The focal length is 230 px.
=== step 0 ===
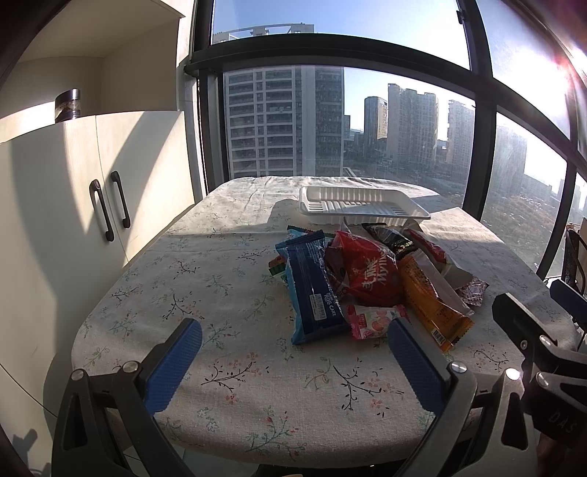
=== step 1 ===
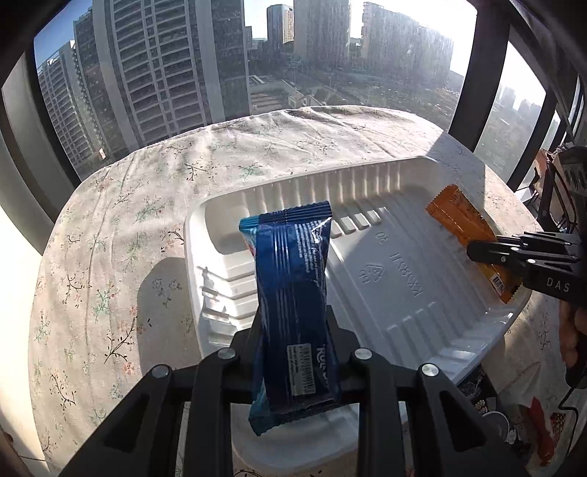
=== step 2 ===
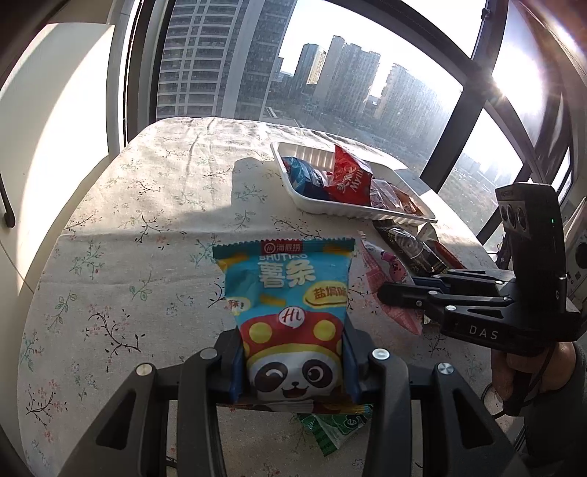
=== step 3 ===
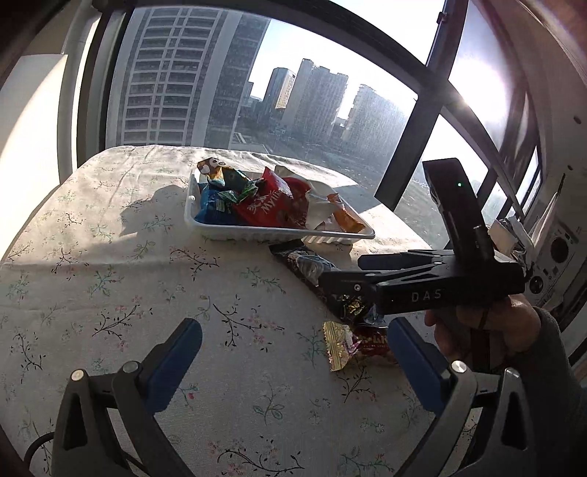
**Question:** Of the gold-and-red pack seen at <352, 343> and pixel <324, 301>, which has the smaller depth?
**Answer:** gold-and-red pack seen at <352, 343>

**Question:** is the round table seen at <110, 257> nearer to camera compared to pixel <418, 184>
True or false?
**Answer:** True.

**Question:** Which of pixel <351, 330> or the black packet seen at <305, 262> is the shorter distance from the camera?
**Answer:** pixel <351, 330>

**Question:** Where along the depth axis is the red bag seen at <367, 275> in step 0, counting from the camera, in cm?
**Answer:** 23.6

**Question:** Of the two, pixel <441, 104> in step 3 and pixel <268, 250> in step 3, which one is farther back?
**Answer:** pixel <441, 104> in step 3

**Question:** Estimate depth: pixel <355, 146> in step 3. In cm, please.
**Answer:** 75.4

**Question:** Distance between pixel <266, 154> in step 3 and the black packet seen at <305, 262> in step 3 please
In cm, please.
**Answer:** 48.5

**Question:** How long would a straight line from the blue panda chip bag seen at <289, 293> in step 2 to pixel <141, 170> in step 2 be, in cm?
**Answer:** 31.5

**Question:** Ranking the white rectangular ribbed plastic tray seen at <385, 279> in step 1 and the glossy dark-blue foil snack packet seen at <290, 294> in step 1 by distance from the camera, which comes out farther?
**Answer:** white rectangular ribbed plastic tray

